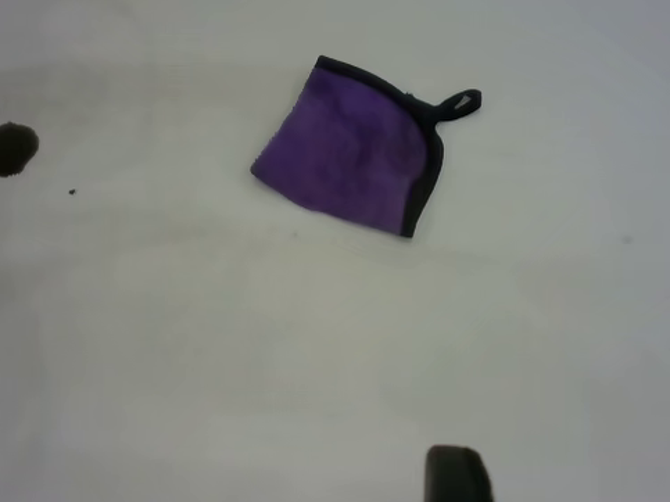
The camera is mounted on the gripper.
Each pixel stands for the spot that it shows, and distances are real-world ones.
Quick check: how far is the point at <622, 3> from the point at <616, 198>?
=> Approx. 7.7 inches.
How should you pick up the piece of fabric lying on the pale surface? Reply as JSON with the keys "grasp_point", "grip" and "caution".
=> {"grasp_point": "the loop or the trimmed edge next to it", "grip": "a firm pinch, closing the fingers low against the surface", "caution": "the fabric is thin and soft, so avoid pressing hard into the surface"}
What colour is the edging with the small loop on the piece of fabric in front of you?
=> The edging and its loop are black.
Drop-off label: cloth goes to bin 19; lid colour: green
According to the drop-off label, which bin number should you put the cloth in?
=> The cloth should go in bin 19.
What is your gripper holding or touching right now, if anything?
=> Nothing that can be seen
